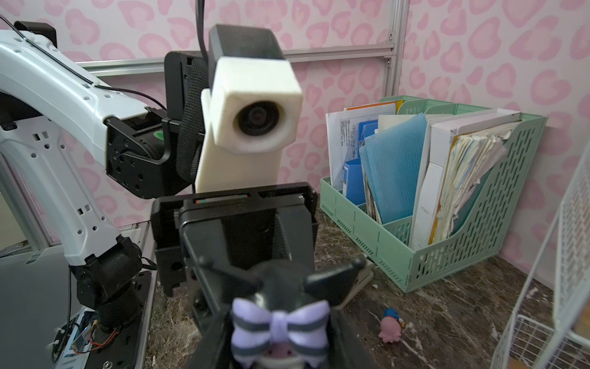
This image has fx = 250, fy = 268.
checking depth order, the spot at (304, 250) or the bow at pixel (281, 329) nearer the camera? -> The bow at pixel (281, 329)
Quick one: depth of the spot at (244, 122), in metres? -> ~0.110 metres
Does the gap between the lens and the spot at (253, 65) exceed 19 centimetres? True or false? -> False
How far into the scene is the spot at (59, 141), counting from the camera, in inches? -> ~12.8 inches
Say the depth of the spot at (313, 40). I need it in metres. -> ~0.690 metres
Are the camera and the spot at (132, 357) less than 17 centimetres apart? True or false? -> False
